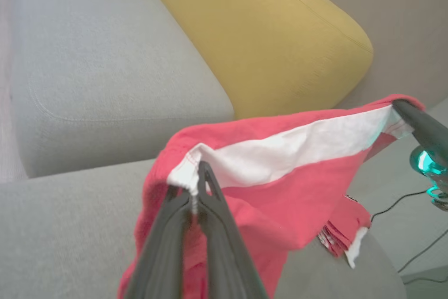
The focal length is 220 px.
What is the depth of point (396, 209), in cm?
84.3
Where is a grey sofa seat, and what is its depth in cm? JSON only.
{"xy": [115, 83], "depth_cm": 49.0}
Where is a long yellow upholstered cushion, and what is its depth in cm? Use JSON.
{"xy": [284, 47], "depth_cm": 59.9}
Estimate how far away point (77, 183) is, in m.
0.324
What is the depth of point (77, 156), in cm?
45.1
